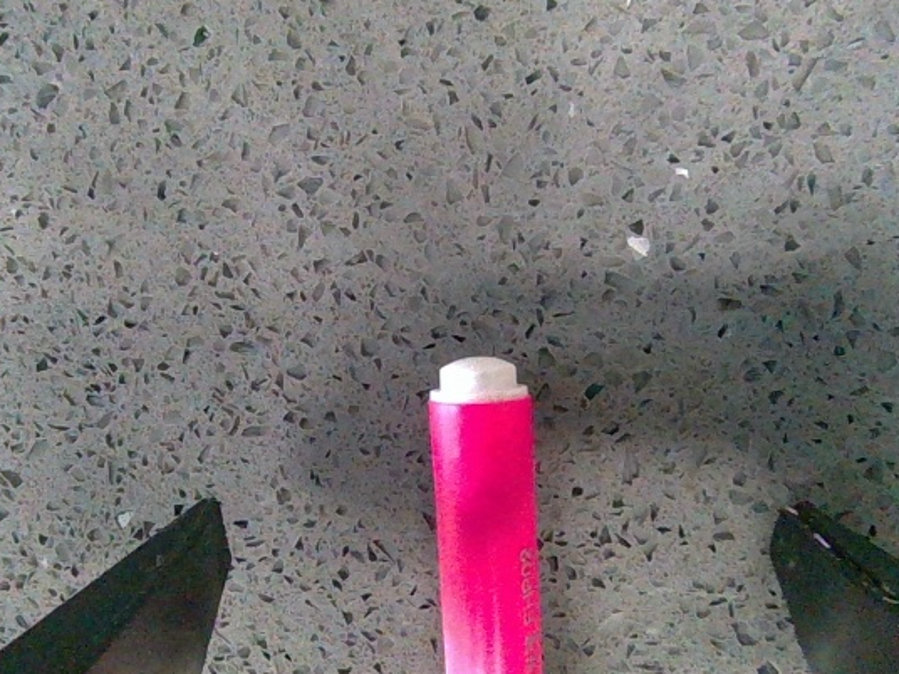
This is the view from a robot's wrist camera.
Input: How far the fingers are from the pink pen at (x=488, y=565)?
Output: 6 mm
